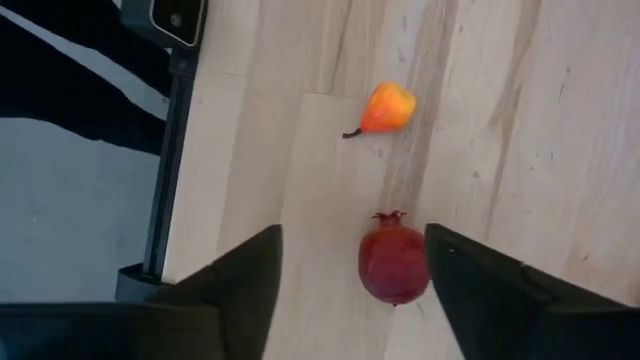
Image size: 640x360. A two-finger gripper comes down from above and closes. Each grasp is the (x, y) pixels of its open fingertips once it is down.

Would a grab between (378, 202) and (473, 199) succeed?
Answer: No

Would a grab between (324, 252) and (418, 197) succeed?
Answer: No

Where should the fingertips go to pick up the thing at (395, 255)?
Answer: [[346, 253], [439, 252]]

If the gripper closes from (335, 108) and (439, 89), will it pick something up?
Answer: Yes

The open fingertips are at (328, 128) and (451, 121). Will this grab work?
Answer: Yes

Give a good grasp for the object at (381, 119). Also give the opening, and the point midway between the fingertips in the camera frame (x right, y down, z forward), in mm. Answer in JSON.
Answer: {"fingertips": [[344, 126], [432, 104]], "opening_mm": 58, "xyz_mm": [43, -43, 213]}

